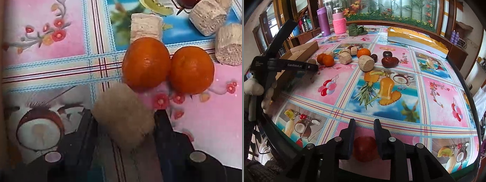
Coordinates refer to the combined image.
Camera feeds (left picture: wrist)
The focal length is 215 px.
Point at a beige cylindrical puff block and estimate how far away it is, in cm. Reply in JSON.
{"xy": [123, 121], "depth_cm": 10.4}
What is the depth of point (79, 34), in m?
0.17
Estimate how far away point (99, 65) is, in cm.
15.5
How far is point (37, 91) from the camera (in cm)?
14.1
